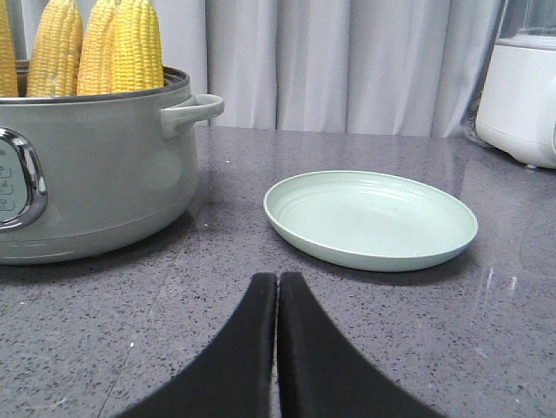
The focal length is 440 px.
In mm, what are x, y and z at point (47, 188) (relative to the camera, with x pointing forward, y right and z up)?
(305, -158, 14)

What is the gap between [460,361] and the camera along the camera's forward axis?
0.917ft

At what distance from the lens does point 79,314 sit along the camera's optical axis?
0.306 meters

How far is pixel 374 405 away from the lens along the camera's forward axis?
63 millimetres

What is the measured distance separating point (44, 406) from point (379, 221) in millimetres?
320

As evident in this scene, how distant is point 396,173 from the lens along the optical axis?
61.2 centimetres

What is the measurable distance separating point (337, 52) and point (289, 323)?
2.373 feet

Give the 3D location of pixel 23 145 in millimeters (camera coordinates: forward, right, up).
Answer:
(291, -167, 42)

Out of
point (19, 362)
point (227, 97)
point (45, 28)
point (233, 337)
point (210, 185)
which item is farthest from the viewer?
point (227, 97)

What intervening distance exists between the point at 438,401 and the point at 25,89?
0.456 m

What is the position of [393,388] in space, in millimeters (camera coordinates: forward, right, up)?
(69, 18, -27)

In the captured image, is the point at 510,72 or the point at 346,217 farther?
the point at 510,72

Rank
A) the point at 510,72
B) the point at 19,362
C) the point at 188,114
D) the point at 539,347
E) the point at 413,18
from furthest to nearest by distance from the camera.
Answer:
1. the point at 413,18
2. the point at 510,72
3. the point at 188,114
4. the point at 539,347
5. the point at 19,362

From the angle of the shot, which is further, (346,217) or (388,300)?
(346,217)

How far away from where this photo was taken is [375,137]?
2.609 feet

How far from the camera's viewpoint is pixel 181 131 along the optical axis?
37.0cm

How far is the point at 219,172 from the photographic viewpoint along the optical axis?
0.586 m

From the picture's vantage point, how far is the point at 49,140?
297 mm

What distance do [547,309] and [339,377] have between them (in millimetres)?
328

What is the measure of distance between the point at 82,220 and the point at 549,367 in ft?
1.069

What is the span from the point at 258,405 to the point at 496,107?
2.377 ft

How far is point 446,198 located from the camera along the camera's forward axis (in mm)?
453

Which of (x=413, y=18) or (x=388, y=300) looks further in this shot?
(x=413, y=18)
